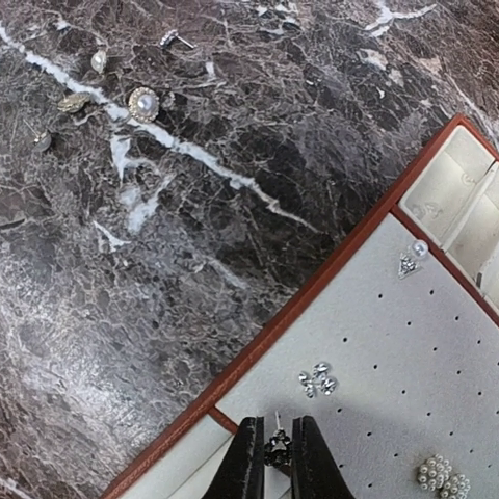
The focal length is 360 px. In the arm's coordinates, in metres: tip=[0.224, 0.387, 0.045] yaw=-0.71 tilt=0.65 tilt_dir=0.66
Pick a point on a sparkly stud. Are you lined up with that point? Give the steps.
Sparkly stud: pixel (143, 101)
Going straight down, the gripper lands at: (277, 431)
Gap right in the picture ~ -0.052 m
Gap up in the picture ~ 0.117 m
Picture right, in the arm's axes = (cos(yaw), sin(yaw)) = (cos(-0.71), sin(-0.71)) = (0.758, -0.652)
Picture up, in the arm's axes = (-sin(yaw), cos(yaw)) = (0.652, 0.758)
Move = gap right * picture right + gap up * picture up = -0.052 * (0.758, -0.652) + 0.117 * (0.652, 0.758) = (0.037, 0.123) m
Target = tip + move = (0.224, 0.387) + (0.037, 0.123) = (0.261, 0.510) m
Length of the move = sqrt(0.037**2 + 0.123**2) = 0.128 m
Lined up (within 0.02 m)? 0.128 >= 0.02, so no
